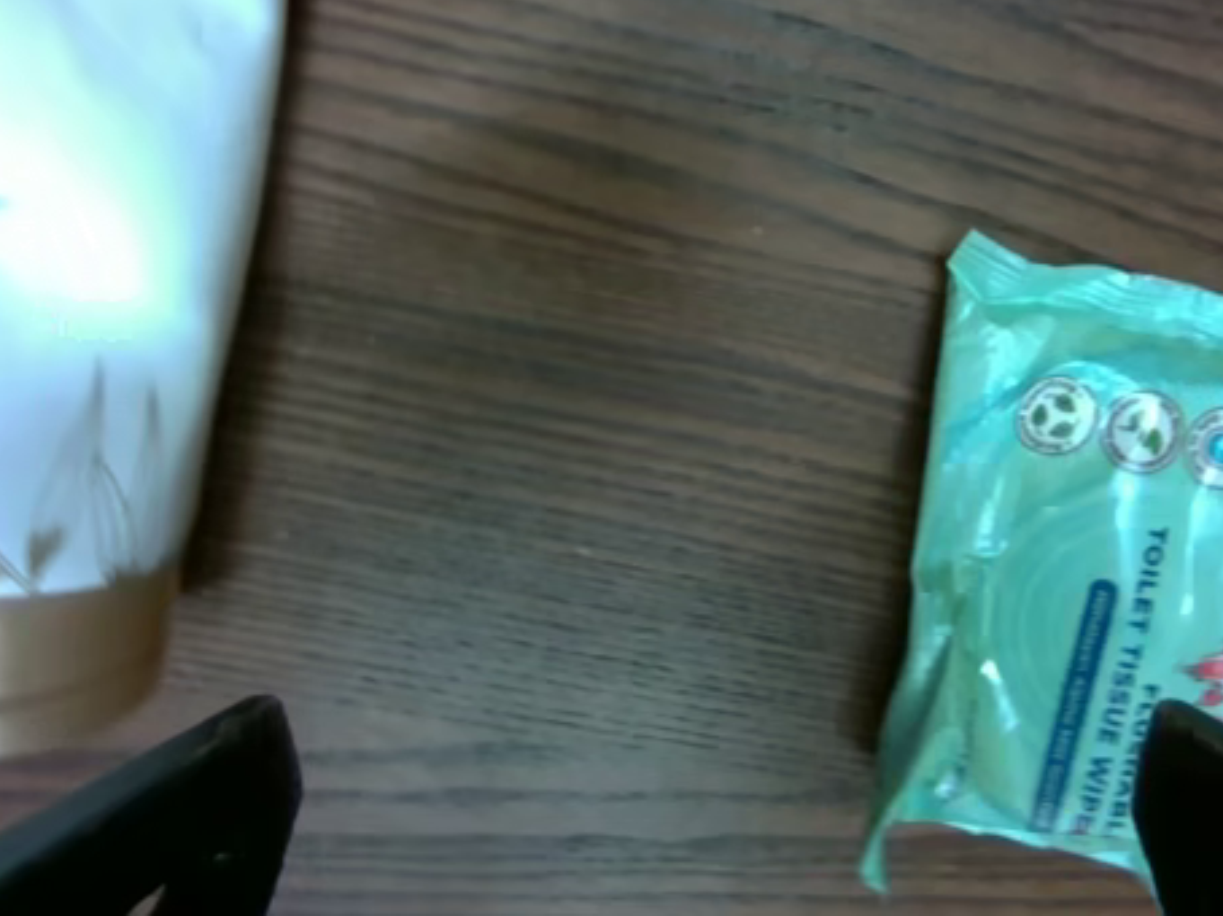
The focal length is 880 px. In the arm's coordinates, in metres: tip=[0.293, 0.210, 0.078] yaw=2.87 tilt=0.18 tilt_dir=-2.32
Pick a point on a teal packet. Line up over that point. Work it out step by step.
Teal packet: pixel (1146, 394)
Going straight down, the gripper lands at: (677, 491)
Offset right in the picture ≈ 0.083 m
Offset up in the picture ≈ 0.024 m
Picture right, in the arm's axes = (cos(yaw), sin(yaw)) = (cos(2.87), sin(2.87)) = (-0.963, 0.268)
Picture up, in the arm's axes = (-sin(yaw), cos(yaw)) = (-0.268, -0.963)
Move = offset right × picture right + offset up × picture up = 0.083 × (-0.963, 0.268) + 0.024 × (-0.268, -0.963) = (-0.086, -0.001) m
Goal = tip + move = (0.293, 0.210) + (-0.086, -0.001) = (0.207, 0.209) m
Distance to move = √((-0.086)² + (-0.001)²) = 0.086 m
Lined up before the move (within 0.02 m)? 0.086 ≥ 0.02, so no
